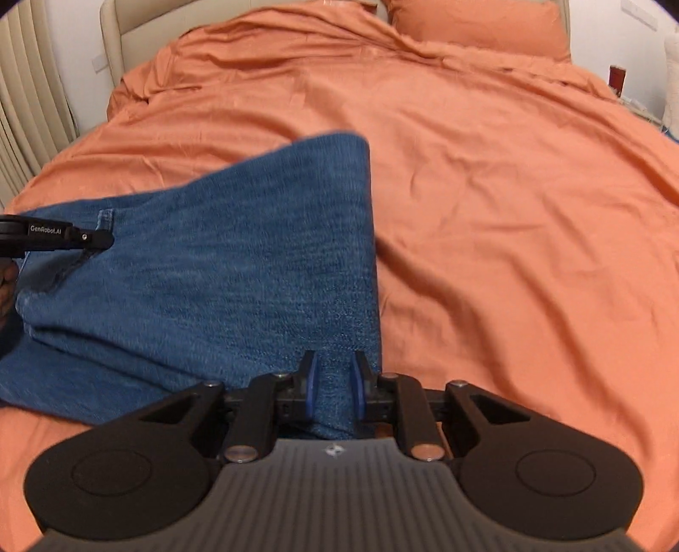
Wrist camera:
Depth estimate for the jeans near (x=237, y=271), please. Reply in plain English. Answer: Maybe 0.188 metres.
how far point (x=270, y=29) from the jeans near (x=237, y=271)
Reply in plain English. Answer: Best guess: 0.824 metres.
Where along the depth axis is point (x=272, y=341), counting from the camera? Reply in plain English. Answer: About 0.146 metres.
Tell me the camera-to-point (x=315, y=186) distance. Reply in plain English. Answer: 0.195 metres.
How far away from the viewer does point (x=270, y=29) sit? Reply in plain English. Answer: Its depth is about 0.635 metres.
